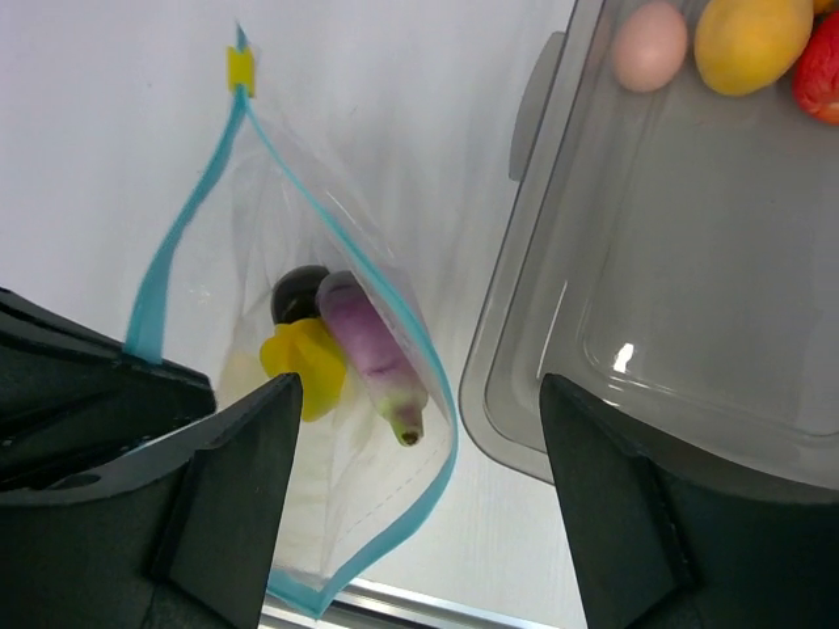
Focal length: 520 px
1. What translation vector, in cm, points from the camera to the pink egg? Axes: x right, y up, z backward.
14.4, 17.7, -32.4
